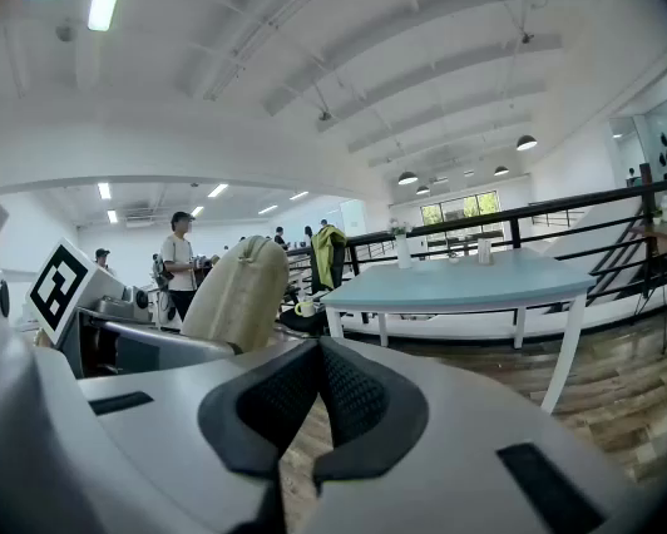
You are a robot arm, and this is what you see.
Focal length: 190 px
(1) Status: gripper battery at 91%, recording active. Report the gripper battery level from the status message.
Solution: The gripper battery is at 91%.
(2) Between the spot at (388, 102) and the light blue table at pixel (463, 283), what's the distance? A rough figure will do. Tell me briefly.
Solution: My estimate is 4.2 m.
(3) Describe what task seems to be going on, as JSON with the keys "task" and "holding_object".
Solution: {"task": "unclear; the gripper is out in an open indoor space near a table", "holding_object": false}
(4) Need to know if the spot at (220, 198) is further from the camera than the spot at (273, 179). (Y/N)
Solution: Y.
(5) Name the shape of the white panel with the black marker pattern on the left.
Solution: Square
(6) How big is the depth gap between the spot at (261, 109) and the light blue table at pixel (463, 283)? A rough figure will do. Tell me briefly.
Solution: The spot at (261, 109) sits 1.8 m further back.
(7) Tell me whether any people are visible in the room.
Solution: Yes, there are.
(8) For the log: distance between the spot at (220, 198) and the spot at (273, 179)? A rough figure will do. Tell me briefly.
Solution: Just about 2.5 m.
